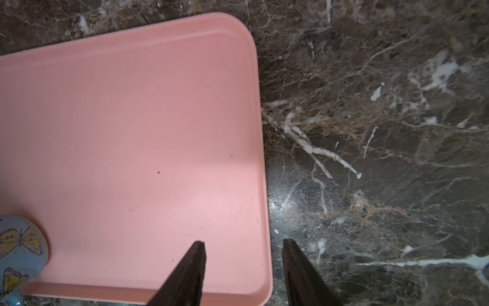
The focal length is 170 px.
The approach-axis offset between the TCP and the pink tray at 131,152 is 10.1 cm.
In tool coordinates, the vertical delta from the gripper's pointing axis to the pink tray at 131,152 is 0.5 cm up.
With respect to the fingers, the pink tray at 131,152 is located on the left.
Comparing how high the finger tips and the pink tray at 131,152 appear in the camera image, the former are lower.
